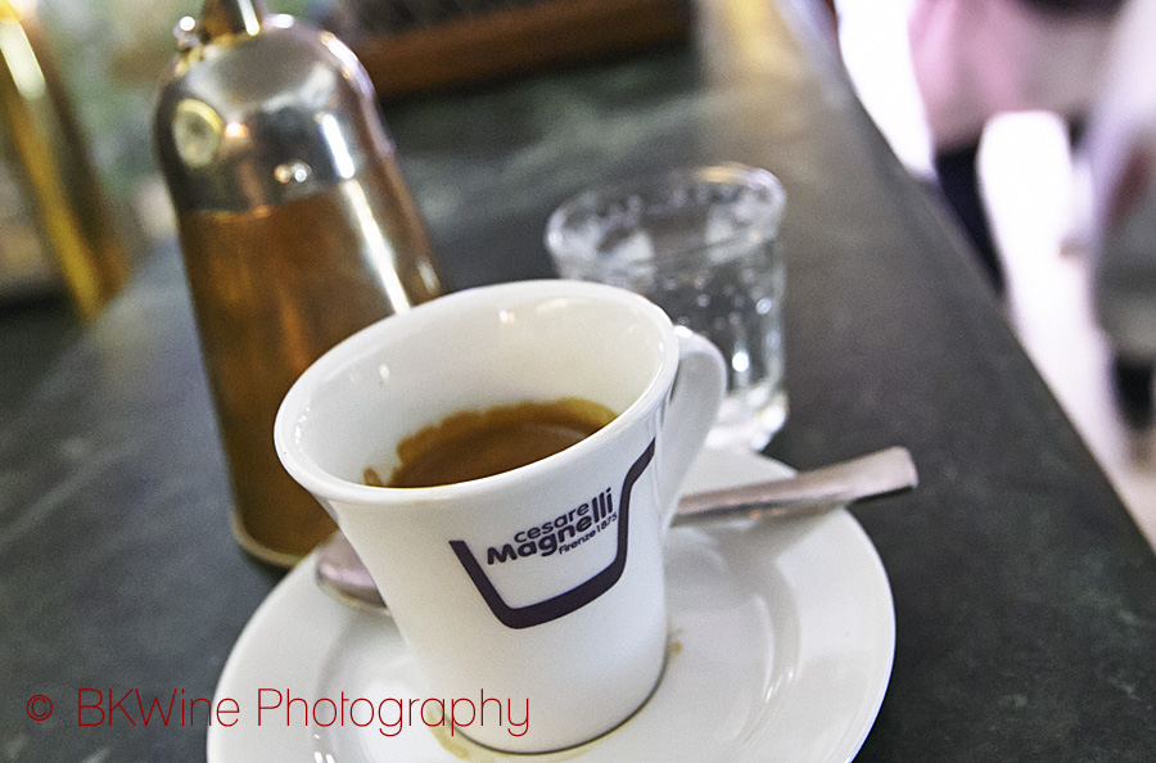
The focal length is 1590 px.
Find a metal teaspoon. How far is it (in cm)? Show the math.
Location: (691, 509)
Edges: (321, 581), (912, 468)
Span in pixels = sqrt((912 - 321)^2 + (581 - 468)^2) = 602 px
Physical span: about 11.1 cm
Distance from the camera = focal length * physical span / span in pixels = 1590 * 11.1 / 602 = 29.3 cm
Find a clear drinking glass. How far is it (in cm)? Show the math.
Location: (695, 272)
Edges: (626, 185), (785, 419)
Span in pixels = sqrt((785 - 626)^2 + (419 - 185)^2) = 283 px
Physical span: about 6.3 cm
Distance from the camera = focal length * physical span / span in pixels = 1590 * 6.3 / 283 = 35.4 cm
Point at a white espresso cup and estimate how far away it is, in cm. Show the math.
Location: (529, 527)
Edges: (472, 292), (568, 746)
Span in pixels = sqrt((568 - 472)^2 + (746 - 292)^2) = 464 px
Physical span: about 7.6 cm
Distance from the camera = focal length * physical span / span in pixels = 1590 * 7.6 / 464 = 26.0 cm
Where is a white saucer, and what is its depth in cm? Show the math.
Location: (717, 682)
Edges: (213, 703), (892, 626)
Span in pixels = sqrt((892 - 213)^2 + (703 - 626)^2) = 683 px
Physical span: about 11.8 cm
Distance from the camera = focal length * physical span / span in pixels = 1590 * 11.8 / 683 = 27.5 cm
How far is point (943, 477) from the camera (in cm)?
32.2
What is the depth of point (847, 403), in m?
0.356
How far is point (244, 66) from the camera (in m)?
0.302
